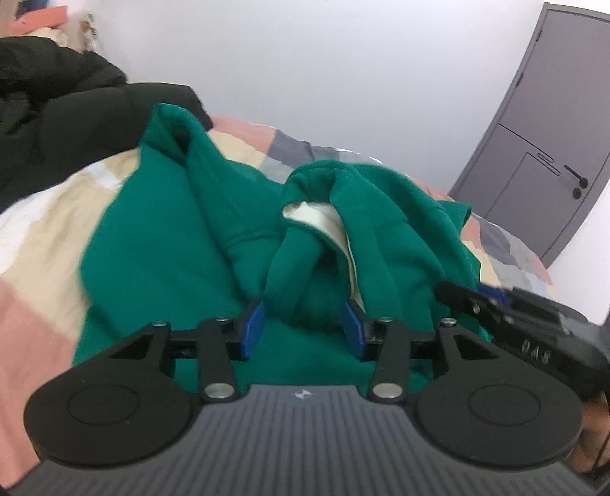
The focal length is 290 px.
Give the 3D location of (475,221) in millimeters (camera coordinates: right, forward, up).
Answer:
(433, 633, 55)

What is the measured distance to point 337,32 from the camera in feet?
3.64

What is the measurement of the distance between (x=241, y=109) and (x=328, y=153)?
3.166 ft

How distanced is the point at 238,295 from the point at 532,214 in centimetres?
146.8

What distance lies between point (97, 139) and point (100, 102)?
59 millimetres

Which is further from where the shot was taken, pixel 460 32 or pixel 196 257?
pixel 460 32

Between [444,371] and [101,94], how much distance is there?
0.49 metres

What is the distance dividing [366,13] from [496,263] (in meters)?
1.28

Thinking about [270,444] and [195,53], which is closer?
[270,444]

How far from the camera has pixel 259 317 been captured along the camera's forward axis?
0.442 ft

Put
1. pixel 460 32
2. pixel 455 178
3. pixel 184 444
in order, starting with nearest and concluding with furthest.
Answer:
pixel 184 444, pixel 460 32, pixel 455 178

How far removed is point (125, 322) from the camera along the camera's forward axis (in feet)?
0.54

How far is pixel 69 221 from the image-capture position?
22.7 centimetres

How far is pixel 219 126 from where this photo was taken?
53.5cm

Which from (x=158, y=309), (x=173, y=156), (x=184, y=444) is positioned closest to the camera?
(x=184, y=444)

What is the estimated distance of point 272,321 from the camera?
0.21 metres

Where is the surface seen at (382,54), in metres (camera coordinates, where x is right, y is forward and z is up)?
(0.395, 1.182, 0.957)

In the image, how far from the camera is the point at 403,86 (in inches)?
51.08

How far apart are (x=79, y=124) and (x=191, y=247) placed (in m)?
0.29

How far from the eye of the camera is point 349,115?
1.40 meters

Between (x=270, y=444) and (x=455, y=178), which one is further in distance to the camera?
(x=455, y=178)

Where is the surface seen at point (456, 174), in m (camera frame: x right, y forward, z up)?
(0.998, 1.659, 0.450)

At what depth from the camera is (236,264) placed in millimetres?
227
